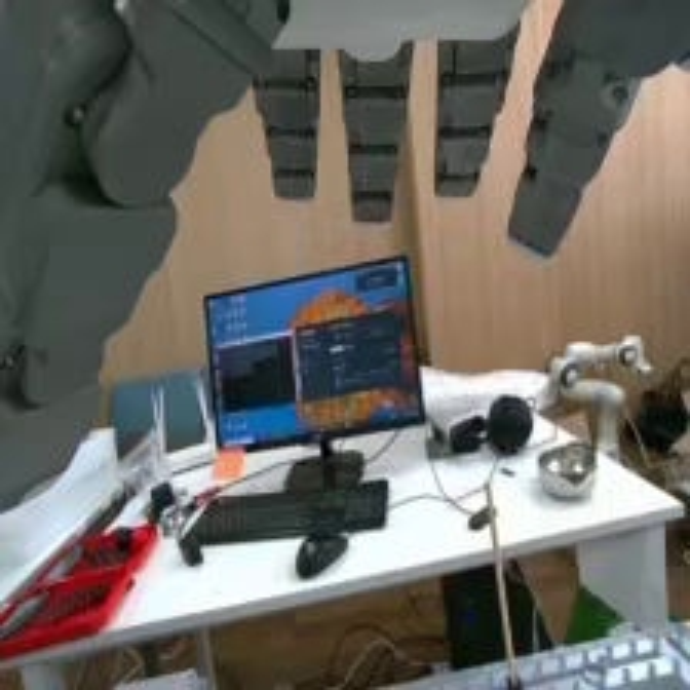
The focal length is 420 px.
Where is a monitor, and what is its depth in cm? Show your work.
Location: (318, 358)
Endpoints: (209, 373), (414, 350)
Span in pixels = sqrt((414 - 209)^2 + (373 - 350)^2) = 206 px
Real span ≈ 54.2 cm
Distance from the camera = focal length * real span / span in pixels = 420 * 54.2 / 206 = 110.5 cm
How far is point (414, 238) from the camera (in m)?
2.76
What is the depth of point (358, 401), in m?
1.07
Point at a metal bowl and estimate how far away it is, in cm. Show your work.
Location: (565, 472)
Endpoints: (540, 471), (596, 471)
Span in pixels = 596 - 540 = 56 px
Real span ≈ 10.5 cm
Distance from the camera = focal length * real span / span in pixels = 420 * 10.5 / 56 = 78.8 cm
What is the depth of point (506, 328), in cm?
266.8
